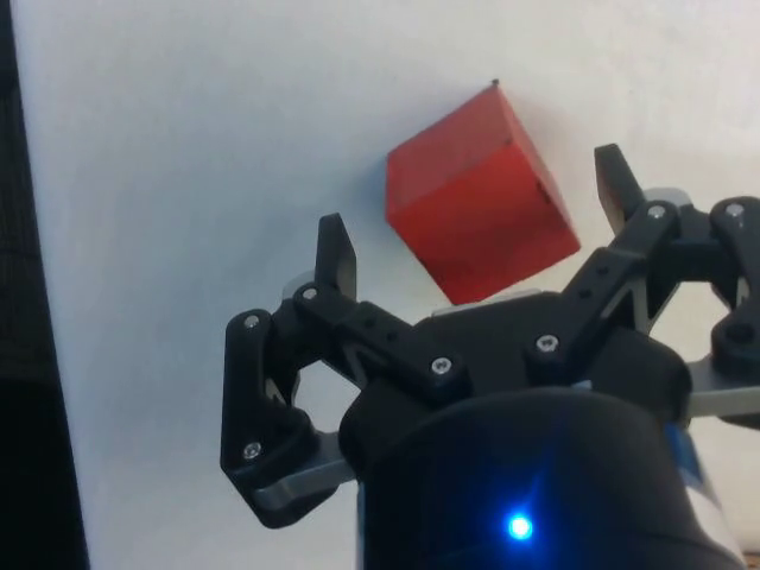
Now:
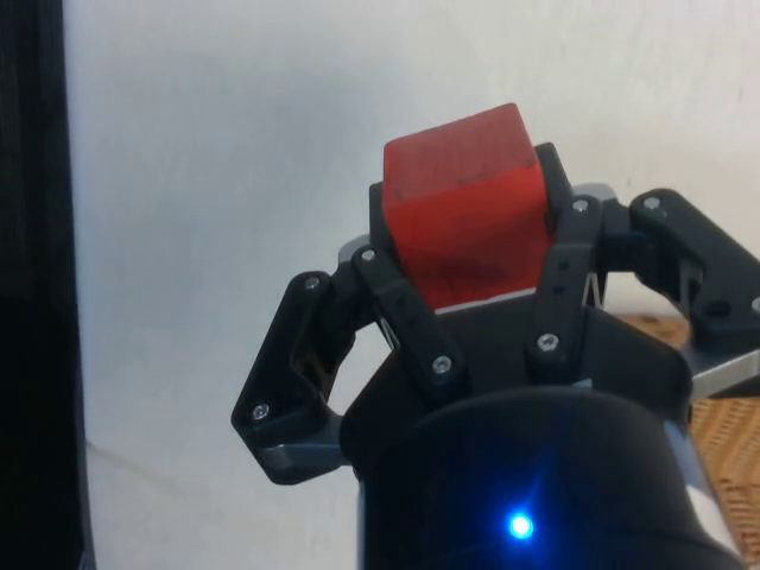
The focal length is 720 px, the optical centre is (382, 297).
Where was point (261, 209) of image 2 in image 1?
hidden
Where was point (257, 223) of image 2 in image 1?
hidden
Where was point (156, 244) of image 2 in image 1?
[158, 501]
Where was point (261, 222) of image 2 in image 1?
hidden
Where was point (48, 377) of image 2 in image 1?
hidden
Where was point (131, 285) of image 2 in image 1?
[135, 535]
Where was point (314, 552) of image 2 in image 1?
out of view
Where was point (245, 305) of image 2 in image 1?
[253, 550]
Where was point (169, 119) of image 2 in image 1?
[163, 400]
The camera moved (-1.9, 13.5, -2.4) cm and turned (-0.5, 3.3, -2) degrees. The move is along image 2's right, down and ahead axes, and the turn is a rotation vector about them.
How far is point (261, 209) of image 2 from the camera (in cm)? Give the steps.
In image 1: hidden, so can't triangulate
Depth by eye ≈ 40.5 cm
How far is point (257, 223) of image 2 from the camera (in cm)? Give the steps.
In image 1: hidden, so can't triangulate
Depth by eye ≈ 41.1 cm
